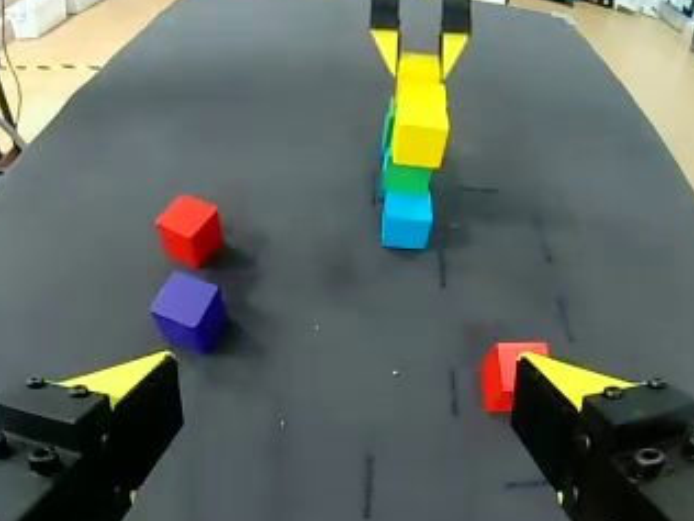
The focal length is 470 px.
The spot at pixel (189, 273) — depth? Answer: Its depth is about 29.1 centimeters.
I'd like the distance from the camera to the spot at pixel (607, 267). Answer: Roughly 31.6 centimeters.
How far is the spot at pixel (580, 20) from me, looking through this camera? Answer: Somewhere near 297.2 centimeters.
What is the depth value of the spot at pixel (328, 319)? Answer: Maybe 27.7 centimeters.
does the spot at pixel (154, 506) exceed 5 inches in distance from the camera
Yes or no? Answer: yes
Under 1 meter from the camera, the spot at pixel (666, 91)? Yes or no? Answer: no
